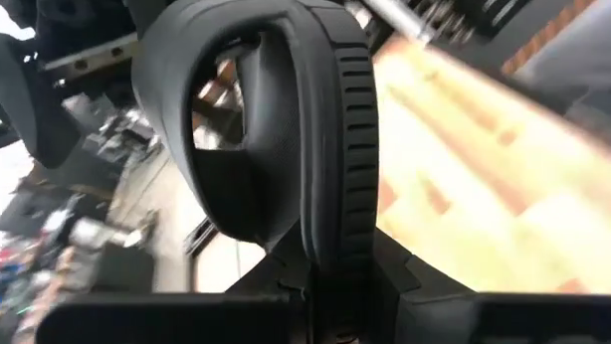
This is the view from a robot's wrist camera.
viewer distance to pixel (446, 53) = 48.8 centimeters
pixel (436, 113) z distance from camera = 45.3 centimeters
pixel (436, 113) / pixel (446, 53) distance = 10.9 centimeters
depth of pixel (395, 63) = 56.6 centimeters
